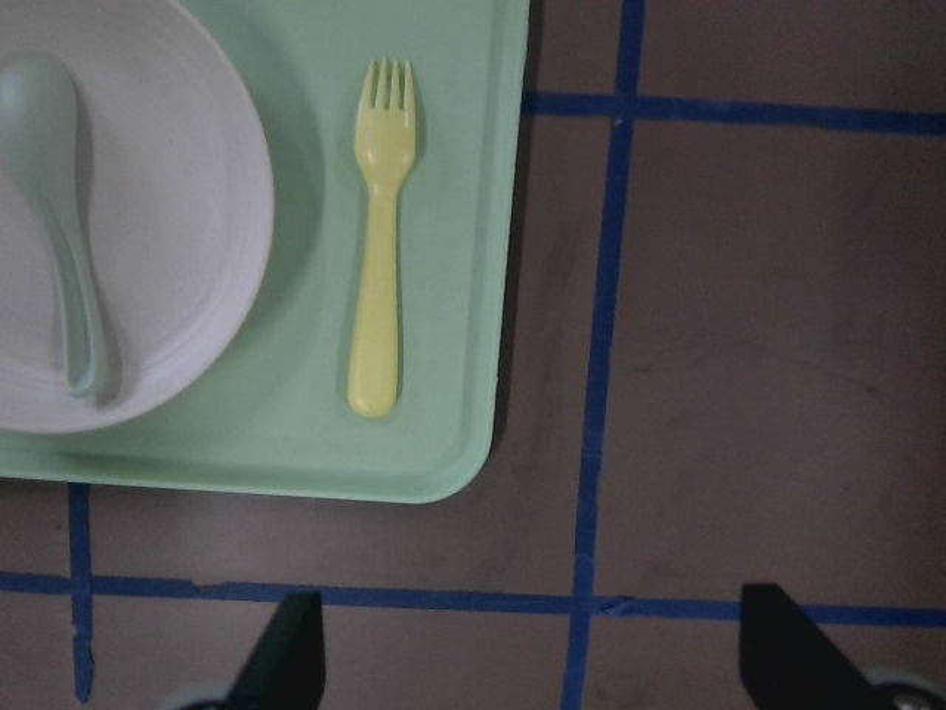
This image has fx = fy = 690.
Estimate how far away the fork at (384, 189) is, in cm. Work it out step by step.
True size ≈ 15.5 cm
Opposite edges: (377, 416), (388, 60)
Size in pixels = √((388 - 377)² + (416 - 60)²) = 356 px
Distance = focal length × true size / size in pixels = 690 × 15.5 / 356 = 30.0 cm
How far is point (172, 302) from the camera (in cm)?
30.8
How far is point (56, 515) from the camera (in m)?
0.33
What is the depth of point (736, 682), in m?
0.35
